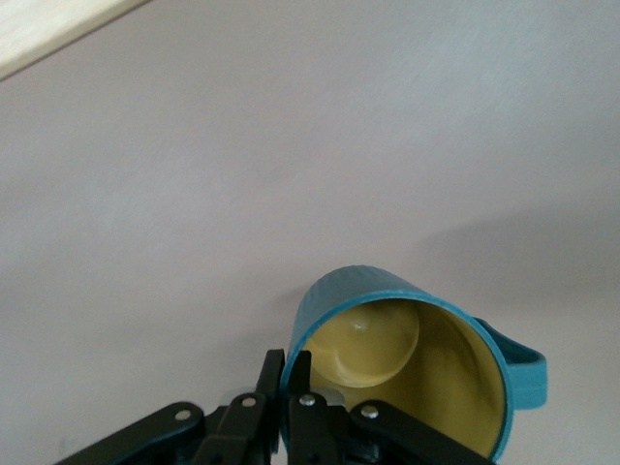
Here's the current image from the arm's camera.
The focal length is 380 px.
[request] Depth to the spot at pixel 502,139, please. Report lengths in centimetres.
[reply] 29.8 cm
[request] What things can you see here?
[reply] A mug, a black gripper and a pale surface
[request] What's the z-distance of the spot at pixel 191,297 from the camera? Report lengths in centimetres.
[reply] 35.2 cm
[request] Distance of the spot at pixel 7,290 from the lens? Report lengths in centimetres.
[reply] 37.6 cm
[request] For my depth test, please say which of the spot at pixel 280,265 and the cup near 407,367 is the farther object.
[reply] The spot at pixel 280,265
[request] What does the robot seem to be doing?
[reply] It seems to be gripping a mug by its rim.
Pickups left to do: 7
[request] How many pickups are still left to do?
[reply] 7 pickups
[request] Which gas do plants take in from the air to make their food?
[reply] Carbon dioxide
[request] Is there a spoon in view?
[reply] No, there isn't.
